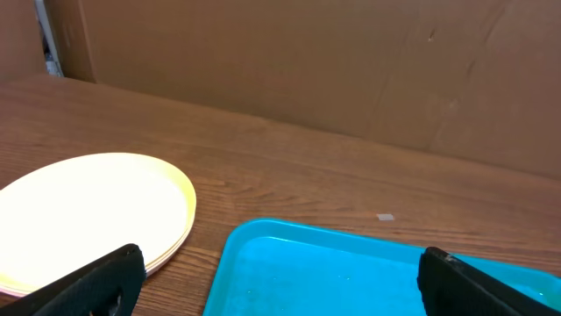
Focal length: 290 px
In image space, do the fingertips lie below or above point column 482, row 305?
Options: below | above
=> above
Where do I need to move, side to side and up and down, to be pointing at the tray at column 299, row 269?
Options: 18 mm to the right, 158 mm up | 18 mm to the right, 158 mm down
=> 18 mm to the right, 158 mm down
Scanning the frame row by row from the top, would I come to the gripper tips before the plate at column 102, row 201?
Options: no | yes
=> no
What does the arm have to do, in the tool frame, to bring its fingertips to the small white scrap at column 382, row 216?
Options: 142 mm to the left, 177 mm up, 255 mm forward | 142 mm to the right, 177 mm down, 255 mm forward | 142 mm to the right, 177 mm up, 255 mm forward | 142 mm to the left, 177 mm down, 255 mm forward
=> 142 mm to the right, 177 mm down, 255 mm forward
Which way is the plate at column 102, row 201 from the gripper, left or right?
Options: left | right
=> left
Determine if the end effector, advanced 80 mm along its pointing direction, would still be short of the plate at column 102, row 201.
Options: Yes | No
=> Yes
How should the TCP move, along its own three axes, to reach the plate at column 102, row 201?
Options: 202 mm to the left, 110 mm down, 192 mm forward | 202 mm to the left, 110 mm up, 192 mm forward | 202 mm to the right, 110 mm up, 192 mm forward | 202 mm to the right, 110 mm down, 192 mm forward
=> 202 mm to the left, 110 mm down, 192 mm forward
